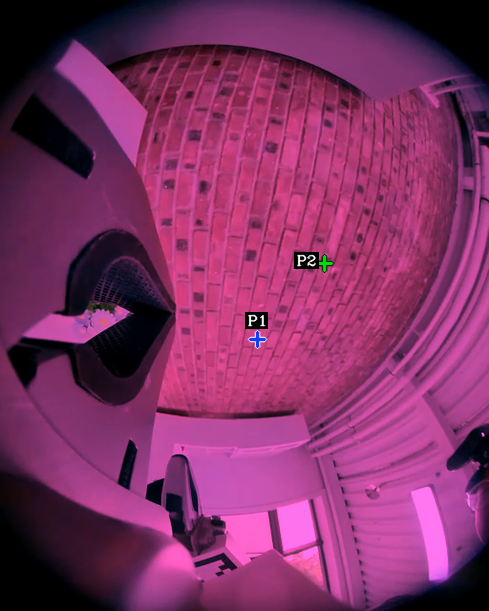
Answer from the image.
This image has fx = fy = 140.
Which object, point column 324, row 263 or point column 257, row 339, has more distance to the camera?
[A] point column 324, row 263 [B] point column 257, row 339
[B] point column 257, row 339

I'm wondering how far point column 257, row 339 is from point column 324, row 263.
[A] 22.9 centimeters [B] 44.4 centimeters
[B] 44.4 centimeters

